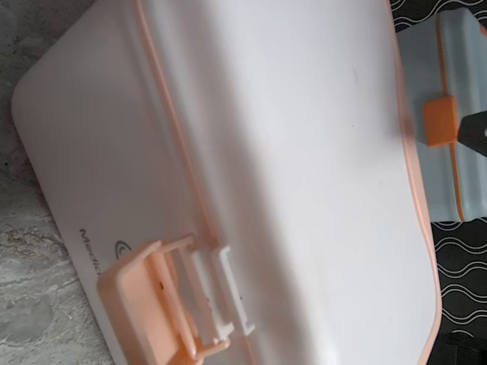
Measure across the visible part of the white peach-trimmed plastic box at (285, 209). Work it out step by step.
True size ≈ 19.8 cm
Edges: (69, 252), (421, 183)
Size in pixels = √((421 − 69)² + (252 − 183)²) = 359 px
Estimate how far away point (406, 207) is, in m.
0.198
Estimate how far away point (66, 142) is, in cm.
17.2
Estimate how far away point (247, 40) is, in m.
0.113
